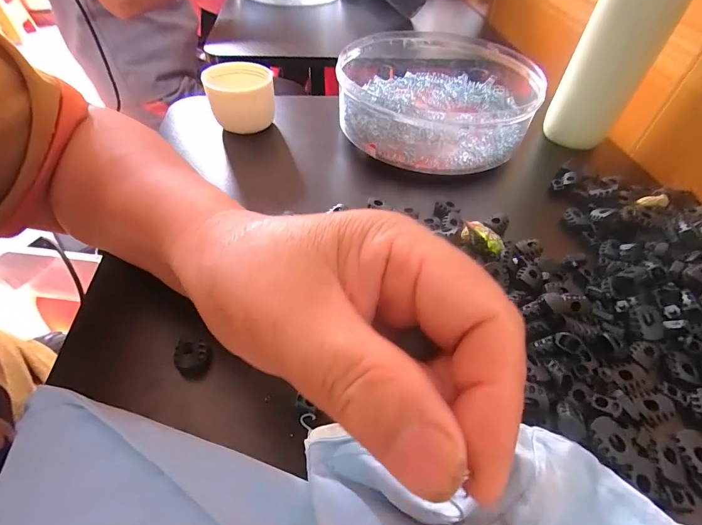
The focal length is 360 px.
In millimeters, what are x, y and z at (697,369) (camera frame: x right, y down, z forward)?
(201, 62, 200)

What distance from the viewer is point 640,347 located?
0.21 metres

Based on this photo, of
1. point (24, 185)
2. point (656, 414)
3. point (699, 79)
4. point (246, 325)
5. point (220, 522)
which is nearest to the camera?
point (246, 325)

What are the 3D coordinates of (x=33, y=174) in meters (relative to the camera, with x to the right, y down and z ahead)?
(-0.180, -0.050, 0.210)

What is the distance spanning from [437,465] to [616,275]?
0.786 ft

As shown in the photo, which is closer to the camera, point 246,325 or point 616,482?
point 246,325

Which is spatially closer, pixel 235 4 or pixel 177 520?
pixel 177 520

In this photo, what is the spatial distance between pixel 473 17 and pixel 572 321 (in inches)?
26.12

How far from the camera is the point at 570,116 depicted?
15.53 inches

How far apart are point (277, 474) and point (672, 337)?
0.795ft

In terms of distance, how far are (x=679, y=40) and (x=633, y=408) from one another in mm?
319

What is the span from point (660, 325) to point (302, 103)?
1.386 ft

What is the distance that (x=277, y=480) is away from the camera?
0.17 metres

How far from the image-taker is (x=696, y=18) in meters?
0.29

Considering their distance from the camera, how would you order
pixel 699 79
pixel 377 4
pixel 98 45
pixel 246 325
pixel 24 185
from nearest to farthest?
1. pixel 246 325
2. pixel 24 185
3. pixel 699 79
4. pixel 377 4
5. pixel 98 45

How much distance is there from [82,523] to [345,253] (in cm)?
17.6

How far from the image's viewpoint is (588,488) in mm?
159

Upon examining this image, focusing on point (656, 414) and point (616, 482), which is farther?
point (656, 414)

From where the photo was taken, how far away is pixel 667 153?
351 millimetres

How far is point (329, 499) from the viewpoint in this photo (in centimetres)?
15.6

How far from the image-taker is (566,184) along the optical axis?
0.32 m

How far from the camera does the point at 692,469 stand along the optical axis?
169 mm

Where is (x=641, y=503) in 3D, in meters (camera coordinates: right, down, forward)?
(0.128, 0.106, 0.150)
